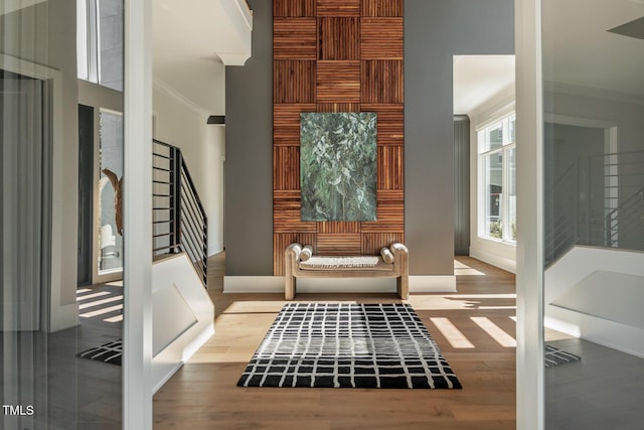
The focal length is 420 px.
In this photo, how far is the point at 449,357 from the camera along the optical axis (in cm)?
287

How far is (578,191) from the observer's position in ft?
4.26

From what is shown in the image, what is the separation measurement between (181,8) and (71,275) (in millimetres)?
3433

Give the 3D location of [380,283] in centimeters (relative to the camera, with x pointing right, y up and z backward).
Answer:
(71, -82, -512)

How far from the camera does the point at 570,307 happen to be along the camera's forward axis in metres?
1.33

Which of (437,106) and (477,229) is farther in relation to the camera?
(477,229)

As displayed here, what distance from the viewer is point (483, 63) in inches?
215

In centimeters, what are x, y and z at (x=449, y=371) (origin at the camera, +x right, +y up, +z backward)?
(78, -95, -260)

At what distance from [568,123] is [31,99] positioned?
154 centimetres

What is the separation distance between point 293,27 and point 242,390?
433cm

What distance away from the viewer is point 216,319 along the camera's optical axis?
392cm

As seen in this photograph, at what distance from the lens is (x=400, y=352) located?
2.95 metres

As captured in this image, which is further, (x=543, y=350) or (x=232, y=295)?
(x=232, y=295)

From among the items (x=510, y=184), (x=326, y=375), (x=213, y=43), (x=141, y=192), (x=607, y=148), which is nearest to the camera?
(x=607, y=148)

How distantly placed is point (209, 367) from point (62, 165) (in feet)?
6.12

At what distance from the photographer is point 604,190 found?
1.21m

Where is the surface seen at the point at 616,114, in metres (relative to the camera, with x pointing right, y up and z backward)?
(0.81, 0.28, -1.17)

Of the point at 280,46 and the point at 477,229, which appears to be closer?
the point at 280,46

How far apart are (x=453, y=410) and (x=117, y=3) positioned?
89.4 inches

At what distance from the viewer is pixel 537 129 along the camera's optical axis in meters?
1.46

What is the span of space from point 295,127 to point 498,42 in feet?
8.81

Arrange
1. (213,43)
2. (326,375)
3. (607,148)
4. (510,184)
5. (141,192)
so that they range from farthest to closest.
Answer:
(510,184), (213,43), (326,375), (141,192), (607,148)

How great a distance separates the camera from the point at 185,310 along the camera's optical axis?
9.50 feet
